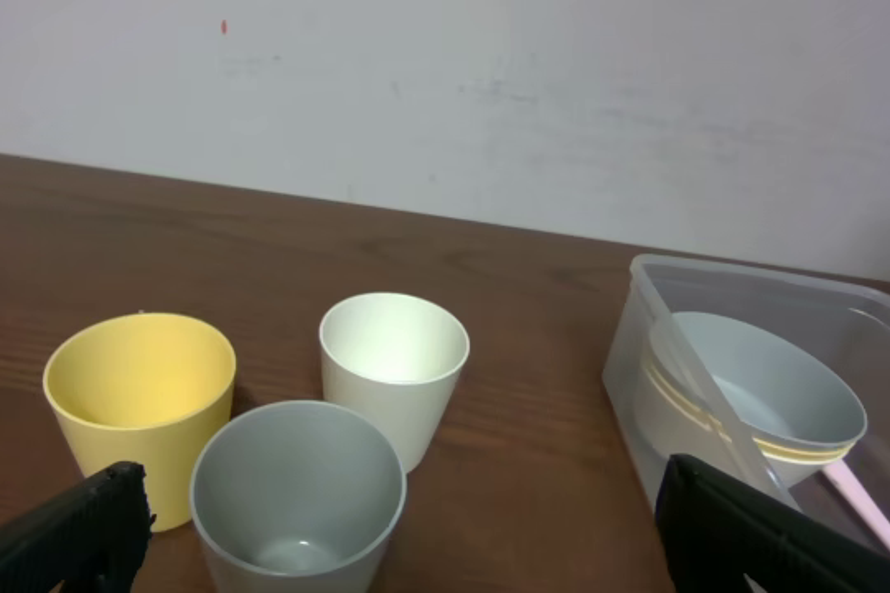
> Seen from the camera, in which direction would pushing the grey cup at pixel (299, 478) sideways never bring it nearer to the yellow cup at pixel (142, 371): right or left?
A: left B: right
B
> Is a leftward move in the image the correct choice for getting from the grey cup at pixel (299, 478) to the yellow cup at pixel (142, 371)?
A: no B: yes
B
